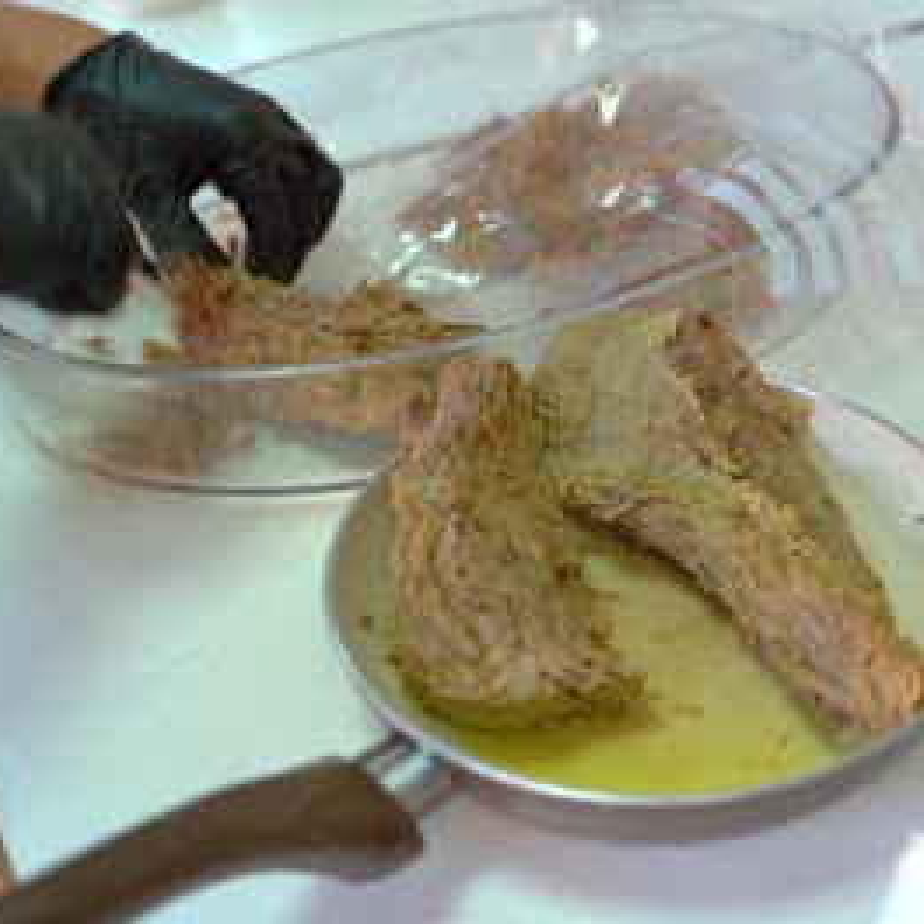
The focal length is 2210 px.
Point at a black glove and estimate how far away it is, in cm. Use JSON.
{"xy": [197, 152], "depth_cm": 99.8}
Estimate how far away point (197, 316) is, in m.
0.927
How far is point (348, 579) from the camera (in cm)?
78.7
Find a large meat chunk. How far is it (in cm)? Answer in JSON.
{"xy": [729, 502], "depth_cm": 77.6}
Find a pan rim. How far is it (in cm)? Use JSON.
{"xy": [687, 799], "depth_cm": 68.4}
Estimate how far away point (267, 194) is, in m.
0.997
